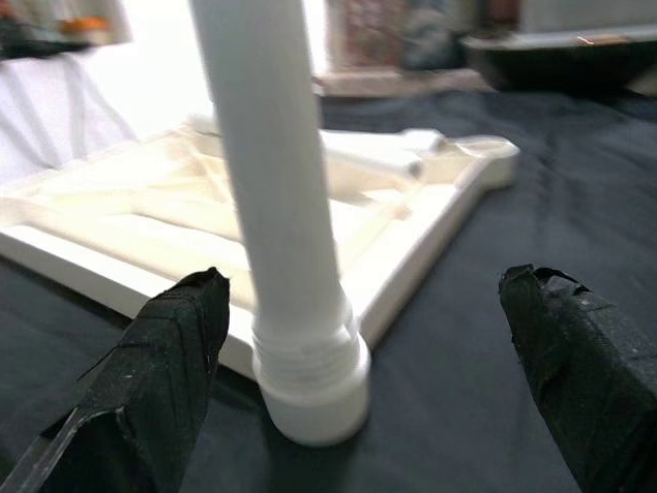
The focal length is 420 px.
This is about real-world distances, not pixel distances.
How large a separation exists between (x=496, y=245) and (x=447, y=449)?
0.172m

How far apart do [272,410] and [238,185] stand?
9.5 centimetres

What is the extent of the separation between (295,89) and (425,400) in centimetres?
13.9

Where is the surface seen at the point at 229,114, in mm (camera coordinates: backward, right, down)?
(-133, -32, -43)

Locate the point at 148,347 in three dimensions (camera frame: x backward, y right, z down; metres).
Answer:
(-0.068, -0.030, 0.017)

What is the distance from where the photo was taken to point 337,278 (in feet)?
0.558

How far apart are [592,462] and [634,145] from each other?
0.498 m

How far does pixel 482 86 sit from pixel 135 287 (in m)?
0.750

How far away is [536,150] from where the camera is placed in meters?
0.463

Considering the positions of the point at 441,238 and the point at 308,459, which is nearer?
the point at 308,459

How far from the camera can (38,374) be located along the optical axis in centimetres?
22.4

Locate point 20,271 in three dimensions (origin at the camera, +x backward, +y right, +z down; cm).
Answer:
(-31.8, -23.6, 1.9)

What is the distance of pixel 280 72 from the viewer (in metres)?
0.129

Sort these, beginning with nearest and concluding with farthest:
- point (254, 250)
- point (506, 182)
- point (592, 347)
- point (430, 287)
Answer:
point (592, 347)
point (254, 250)
point (430, 287)
point (506, 182)

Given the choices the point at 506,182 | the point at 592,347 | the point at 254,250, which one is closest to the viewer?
the point at 592,347

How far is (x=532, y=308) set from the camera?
0.283 ft

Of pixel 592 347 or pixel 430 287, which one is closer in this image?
pixel 592 347

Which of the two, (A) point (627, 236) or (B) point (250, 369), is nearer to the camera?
(B) point (250, 369)

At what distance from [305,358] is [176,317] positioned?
3.72 inches

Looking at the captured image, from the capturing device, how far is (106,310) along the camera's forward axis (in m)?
0.263

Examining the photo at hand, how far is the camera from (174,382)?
0.071 metres

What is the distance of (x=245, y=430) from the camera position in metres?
0.177

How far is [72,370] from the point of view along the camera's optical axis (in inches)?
8.79
